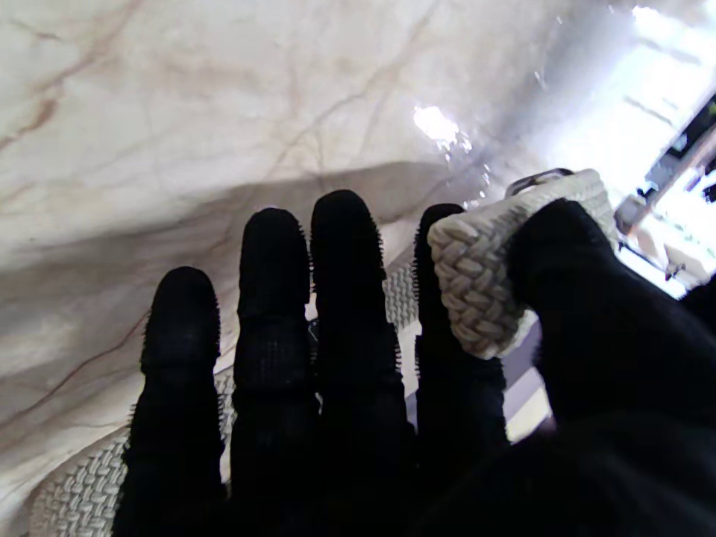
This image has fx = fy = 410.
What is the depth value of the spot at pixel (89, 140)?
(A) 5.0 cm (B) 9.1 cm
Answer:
(B)
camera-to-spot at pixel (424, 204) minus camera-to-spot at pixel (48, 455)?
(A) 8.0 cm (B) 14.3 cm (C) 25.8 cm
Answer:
(A)
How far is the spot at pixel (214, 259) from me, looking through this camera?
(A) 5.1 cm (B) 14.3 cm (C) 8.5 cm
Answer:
(B)
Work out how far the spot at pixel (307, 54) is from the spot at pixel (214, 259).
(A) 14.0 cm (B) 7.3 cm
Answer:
(B)
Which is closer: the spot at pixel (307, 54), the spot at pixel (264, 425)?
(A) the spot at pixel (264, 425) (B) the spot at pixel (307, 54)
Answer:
(A)
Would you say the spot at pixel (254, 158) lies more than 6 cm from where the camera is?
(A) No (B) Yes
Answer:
(B)
